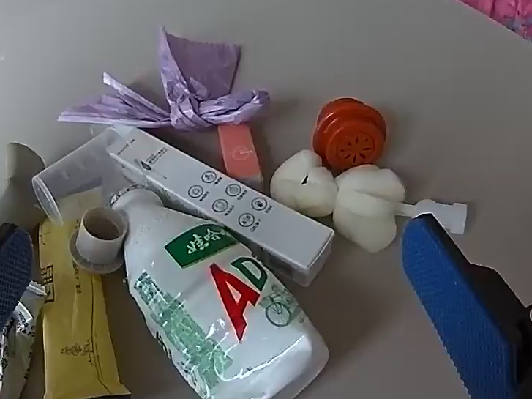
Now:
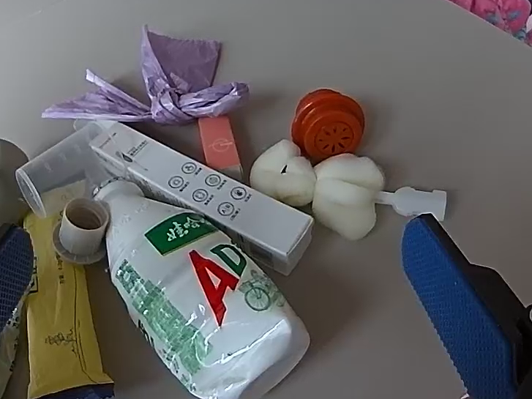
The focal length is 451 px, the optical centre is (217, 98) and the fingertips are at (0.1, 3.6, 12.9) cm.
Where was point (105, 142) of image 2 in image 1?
[122, 148]
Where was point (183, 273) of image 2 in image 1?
[203, 286]
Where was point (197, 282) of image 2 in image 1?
[217, 296]
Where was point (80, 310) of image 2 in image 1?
[96, 320]
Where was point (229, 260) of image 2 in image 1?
[250, 274]
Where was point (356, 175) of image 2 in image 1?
[378, 187]
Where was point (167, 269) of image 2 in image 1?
[186, 282]
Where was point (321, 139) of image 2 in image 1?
[343, 149]
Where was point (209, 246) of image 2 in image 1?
[230, 259]
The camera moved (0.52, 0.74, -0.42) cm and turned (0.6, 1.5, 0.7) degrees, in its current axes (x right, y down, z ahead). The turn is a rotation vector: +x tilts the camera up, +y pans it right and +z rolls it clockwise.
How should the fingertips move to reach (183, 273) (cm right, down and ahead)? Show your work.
Same point in image 1: (203, 286)
Lens distortion: too large to triangulate
Estimated depth ≈ 19.4 cm
Right of the camera ≈ -1.6 cm
Down from the camera ≈ 8.0 cm
Offset = (right, down, depth) - fingertips = (-1.6, 8.0, 19.4) - (0.1, 3.6, 12.9) = (-1.7, 4.4, 6.5) cm
Would the fingertips close on that exact spot? no
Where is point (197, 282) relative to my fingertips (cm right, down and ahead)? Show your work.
Same point in image 1: (217, 296)
Lens distortion: too large to triangulate
Estimated depth ≈ 18.9 cm
Right of the camera ≈ -0.9 cm
Down from the camera ≈ 8.2 cm
Offset = (right, down, depth) - fingertips = (-0.9, 8.2, 18.9) - (0.1, 3.6, 12.9) = (-1.0, 4.6, 6.0) cm
Would the fingertips close on that exact spot? no
